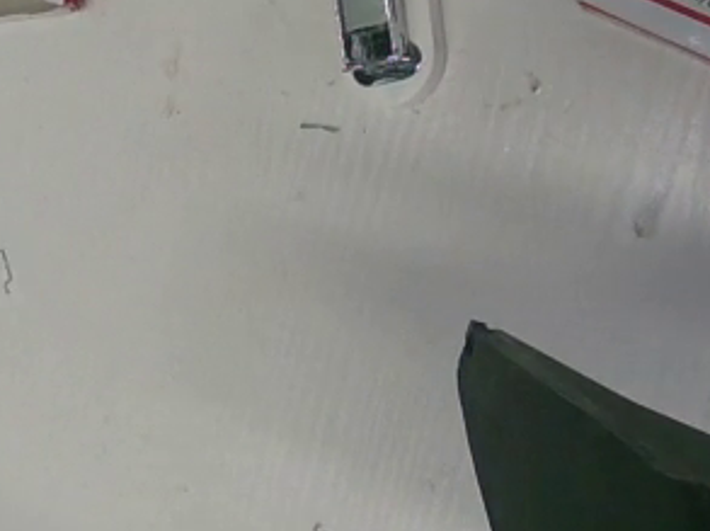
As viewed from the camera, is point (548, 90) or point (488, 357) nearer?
point (488, 357)

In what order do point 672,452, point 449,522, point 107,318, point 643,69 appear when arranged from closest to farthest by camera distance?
point 672,452 < point 643,69 < point 449,522 < point 107,318

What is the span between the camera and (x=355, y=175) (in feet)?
0.875

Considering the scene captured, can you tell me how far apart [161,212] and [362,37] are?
0.308 ft

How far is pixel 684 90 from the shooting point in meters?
0.228

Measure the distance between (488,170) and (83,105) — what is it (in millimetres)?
143

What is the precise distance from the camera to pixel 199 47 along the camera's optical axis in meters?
0.288

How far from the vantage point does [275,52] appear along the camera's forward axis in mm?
276

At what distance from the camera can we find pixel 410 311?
0.263 meters

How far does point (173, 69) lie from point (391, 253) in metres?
0.094

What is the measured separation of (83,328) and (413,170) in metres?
0.133

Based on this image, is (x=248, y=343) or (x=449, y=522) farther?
(x=248, y=343)

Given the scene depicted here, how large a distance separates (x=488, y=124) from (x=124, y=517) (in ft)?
0.587

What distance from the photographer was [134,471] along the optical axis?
313mm

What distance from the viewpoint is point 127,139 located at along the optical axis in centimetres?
30.3

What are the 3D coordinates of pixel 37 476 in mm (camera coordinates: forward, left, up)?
(335, 116, -78)

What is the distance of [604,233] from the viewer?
0.238 meters

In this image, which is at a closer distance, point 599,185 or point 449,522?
point 599,185

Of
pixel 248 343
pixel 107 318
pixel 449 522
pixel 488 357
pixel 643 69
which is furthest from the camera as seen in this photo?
pixel 107 318

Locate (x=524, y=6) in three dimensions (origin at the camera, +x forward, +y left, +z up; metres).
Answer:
(0.242, -0.041, 0.065)

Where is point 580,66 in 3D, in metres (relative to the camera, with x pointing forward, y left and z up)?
(0.238, -0.053, 0.048)

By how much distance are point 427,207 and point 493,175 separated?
2.0 cm

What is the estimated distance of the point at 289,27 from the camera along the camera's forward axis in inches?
10.75
